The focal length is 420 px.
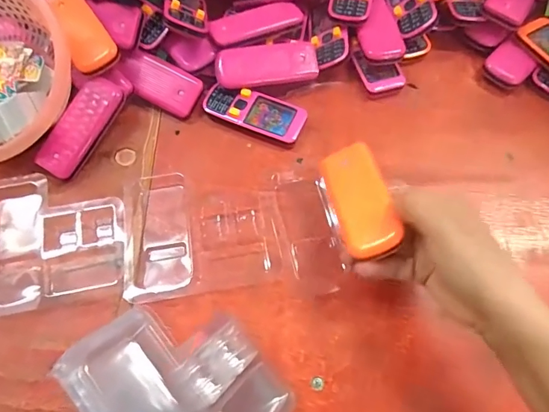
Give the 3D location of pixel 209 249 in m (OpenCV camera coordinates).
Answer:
(-0.058, 0.039, 0.375)

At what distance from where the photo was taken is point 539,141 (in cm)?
42.8

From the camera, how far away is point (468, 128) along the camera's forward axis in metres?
0.424

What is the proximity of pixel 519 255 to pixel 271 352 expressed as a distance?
0.780 ft

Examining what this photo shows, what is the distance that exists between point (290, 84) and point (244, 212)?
5.95 inches

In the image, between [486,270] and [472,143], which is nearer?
[486,270]

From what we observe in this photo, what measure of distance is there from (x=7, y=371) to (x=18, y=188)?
15.9cm

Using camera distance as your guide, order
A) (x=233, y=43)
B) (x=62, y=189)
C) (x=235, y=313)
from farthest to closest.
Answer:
(x=233, y=43), (x=62, y=189), (x=235, y=313)

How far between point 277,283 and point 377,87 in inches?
9.10

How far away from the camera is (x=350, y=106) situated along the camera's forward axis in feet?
1.417

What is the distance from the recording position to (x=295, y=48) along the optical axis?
17.18 inches

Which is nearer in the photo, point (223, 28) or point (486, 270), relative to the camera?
point (486, 270)

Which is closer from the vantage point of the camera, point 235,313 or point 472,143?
point 235,313

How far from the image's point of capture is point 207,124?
1.391 feet

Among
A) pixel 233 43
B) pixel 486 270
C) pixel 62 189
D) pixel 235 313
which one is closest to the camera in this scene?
pixel 486 270

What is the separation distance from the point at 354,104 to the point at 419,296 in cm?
20.1

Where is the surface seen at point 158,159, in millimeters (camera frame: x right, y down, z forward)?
(-114, -46, 411)

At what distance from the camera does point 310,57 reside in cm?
43.6

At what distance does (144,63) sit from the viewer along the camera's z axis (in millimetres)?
424

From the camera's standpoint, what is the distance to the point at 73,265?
370mm

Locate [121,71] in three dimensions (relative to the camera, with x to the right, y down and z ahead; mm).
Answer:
(-152, -134, 416)

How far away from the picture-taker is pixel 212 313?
35.4cm

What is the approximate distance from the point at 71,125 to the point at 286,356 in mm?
291
